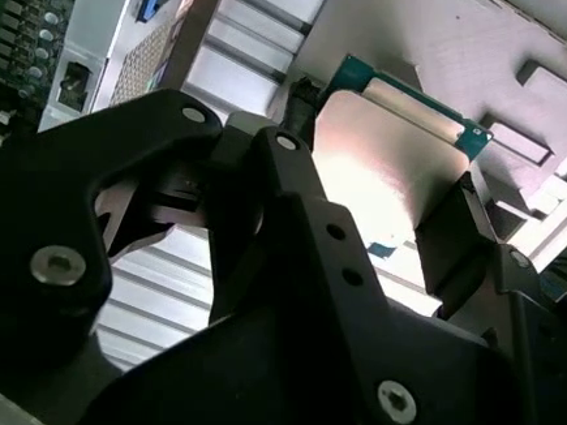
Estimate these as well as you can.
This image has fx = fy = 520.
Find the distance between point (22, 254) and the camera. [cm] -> 6.8 cm
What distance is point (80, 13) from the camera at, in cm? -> 18.6 cm
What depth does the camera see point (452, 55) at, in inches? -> 13.3 in
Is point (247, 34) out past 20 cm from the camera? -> Yes
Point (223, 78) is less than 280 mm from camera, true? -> No
